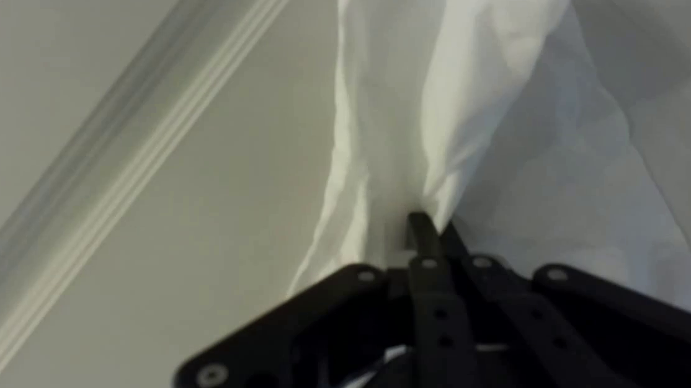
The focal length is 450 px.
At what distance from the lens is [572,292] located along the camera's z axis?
4.42 inches

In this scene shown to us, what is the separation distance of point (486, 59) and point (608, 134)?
66mm

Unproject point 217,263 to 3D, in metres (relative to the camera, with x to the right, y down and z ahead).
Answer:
(-0.049, 0.026, 0.175)

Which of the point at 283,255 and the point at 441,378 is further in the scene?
the point at 283,255

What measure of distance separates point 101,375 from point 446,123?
6.24 inches

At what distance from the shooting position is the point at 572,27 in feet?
0.571

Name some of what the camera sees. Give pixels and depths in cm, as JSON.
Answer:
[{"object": "pale cabinet door", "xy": [230, 185], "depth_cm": 17.3}, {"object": "crumpled white paper towel", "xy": [397, 91], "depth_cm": 16.6}]

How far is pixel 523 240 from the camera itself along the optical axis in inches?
7.07

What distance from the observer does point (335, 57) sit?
6.79 inches

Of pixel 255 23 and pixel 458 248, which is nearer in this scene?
pixel 458 248

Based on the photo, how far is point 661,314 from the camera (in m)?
0.103

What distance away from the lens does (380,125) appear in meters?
0.167

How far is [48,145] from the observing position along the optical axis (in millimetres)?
164

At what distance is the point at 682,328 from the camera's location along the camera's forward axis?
9.9 centimetres

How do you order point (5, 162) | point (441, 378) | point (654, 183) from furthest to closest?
point (654, 183), point (5, 162), point (441, 378)

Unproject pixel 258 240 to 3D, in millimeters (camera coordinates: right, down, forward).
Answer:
(-34, 18, 176)

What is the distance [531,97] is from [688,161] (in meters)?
0.074

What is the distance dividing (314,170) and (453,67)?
0.206 ft
